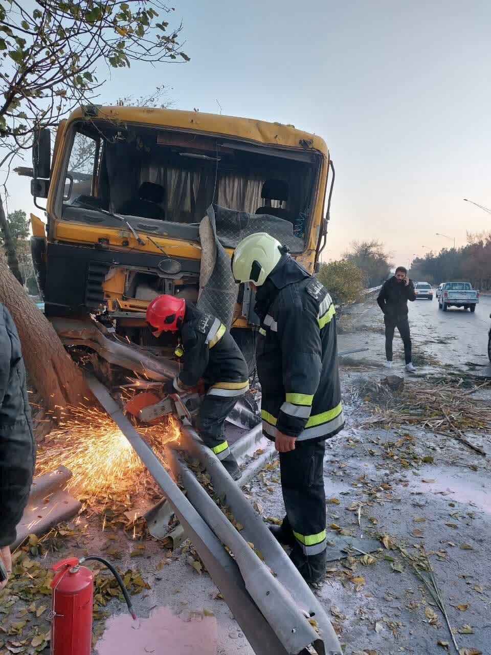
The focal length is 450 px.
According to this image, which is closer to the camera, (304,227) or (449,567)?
(449,567)

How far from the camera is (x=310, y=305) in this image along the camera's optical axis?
8.30 ft

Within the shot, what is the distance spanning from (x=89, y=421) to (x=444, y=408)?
14.0ft

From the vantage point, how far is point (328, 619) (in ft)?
6.76

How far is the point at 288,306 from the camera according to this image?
2512 mm

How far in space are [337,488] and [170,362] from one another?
6.08 ft

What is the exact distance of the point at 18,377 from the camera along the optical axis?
143 cm

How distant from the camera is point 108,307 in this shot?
4.33 m

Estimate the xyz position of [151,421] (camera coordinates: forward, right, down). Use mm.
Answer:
(3943, -825, 825)

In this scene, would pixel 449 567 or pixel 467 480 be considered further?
pixel 467 480

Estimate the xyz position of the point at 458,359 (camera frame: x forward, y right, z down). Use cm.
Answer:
(906, 427, 65)

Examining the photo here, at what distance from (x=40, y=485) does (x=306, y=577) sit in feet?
6.05

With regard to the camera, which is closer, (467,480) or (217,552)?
(217,552)

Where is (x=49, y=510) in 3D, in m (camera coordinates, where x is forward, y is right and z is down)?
(3.01, -1.31, 1.22)

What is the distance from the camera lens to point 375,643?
87.9 inches

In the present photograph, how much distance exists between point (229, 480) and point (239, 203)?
3315mm

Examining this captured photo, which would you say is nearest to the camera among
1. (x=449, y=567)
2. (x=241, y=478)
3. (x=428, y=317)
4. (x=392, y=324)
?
(x=449, y=567)

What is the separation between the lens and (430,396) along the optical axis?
6.20 metres

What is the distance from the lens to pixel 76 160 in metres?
4.57

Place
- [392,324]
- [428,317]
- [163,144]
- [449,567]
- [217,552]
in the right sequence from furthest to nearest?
[428,317] → [392,324] → [163,144] → [449,567] → [217,552]

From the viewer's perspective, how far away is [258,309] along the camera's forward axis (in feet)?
9.12

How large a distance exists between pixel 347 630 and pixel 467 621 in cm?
65

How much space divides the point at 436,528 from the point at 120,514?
88.5 inches
